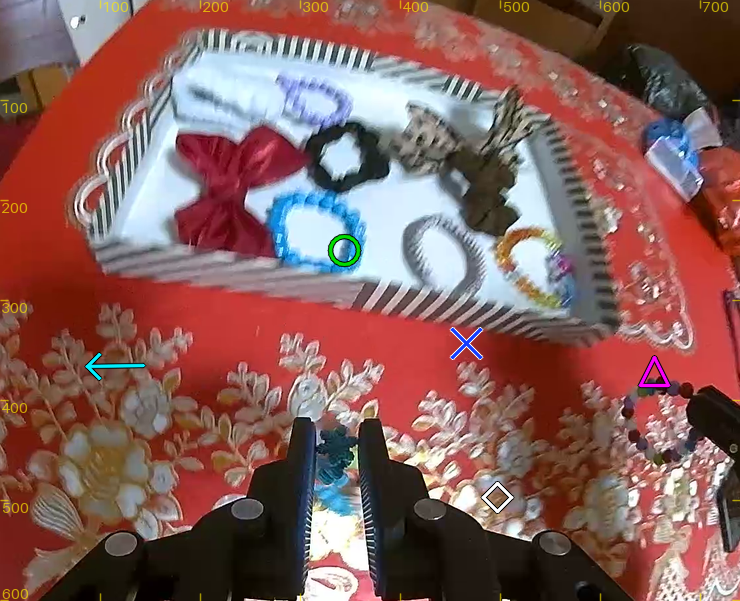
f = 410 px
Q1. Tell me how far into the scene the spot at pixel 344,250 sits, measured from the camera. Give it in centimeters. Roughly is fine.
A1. 25

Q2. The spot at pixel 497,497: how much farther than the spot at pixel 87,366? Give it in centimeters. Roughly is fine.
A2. 3

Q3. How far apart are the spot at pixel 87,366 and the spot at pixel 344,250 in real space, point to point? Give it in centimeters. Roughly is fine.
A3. 16

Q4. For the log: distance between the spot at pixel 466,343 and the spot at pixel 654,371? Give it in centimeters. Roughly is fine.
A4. 20

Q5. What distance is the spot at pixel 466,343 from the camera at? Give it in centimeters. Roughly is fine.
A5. 25

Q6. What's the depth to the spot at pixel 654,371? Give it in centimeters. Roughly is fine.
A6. 29

